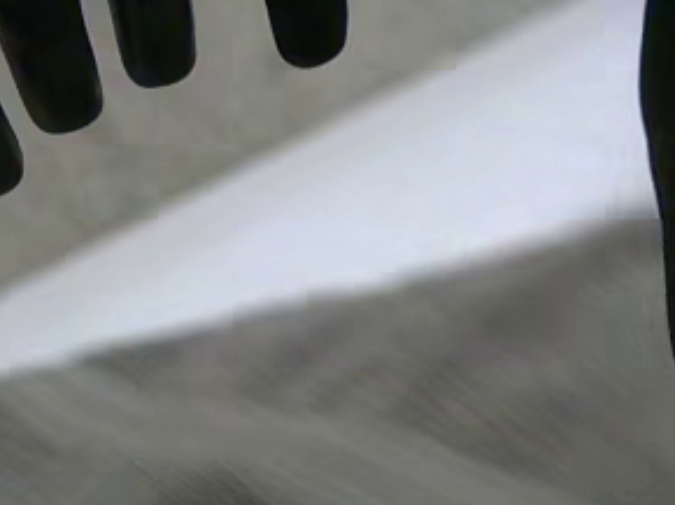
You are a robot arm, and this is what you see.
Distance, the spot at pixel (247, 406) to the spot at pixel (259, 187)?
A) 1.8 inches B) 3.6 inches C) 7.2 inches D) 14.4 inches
D)
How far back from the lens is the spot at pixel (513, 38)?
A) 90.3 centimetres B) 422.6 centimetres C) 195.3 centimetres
A)
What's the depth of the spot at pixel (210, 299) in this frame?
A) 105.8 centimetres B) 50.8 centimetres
B)
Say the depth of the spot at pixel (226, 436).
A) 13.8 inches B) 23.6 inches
A)
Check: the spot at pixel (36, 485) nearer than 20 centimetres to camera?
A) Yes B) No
B)
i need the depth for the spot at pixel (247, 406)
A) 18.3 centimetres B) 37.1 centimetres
B)
